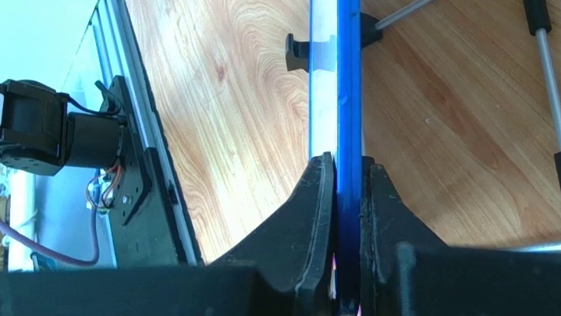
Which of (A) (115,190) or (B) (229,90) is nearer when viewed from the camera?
(B) (229,90)

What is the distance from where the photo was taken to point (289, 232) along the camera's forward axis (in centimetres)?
9.5

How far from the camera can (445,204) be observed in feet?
0.86

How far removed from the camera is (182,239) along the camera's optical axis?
1.686 ft

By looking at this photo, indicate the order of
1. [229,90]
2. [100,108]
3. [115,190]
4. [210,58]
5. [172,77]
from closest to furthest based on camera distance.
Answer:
1. [229,90]
2. [210,58]
3. [172,77]
4. [115,190]
5. [100,108]

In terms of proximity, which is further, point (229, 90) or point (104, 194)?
point (104, 194)

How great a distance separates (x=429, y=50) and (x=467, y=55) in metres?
0.03

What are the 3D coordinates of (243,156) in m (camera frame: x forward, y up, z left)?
(0.432, 0.002, 0.030)

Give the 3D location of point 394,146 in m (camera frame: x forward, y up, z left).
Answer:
(0.295, 0.007, -0.068)

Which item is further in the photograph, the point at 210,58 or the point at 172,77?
the point at 172,77

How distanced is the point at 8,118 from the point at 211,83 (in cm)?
20.9

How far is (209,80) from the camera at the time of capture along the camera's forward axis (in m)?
0.50

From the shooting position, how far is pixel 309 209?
4.18 inches

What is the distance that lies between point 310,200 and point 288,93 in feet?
0.93

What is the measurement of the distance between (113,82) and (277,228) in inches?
25.06

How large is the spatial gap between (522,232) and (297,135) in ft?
0.61

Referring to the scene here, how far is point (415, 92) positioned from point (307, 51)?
3.81 inches

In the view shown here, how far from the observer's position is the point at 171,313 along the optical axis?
0.04 meters

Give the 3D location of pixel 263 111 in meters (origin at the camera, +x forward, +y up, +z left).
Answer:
(0.414, 0.039, 0.013)

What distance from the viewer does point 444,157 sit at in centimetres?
26.5

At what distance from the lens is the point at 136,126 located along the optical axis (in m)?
0.61

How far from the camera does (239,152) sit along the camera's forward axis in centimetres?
43.7

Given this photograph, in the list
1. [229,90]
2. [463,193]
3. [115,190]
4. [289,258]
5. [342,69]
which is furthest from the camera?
[115,190]
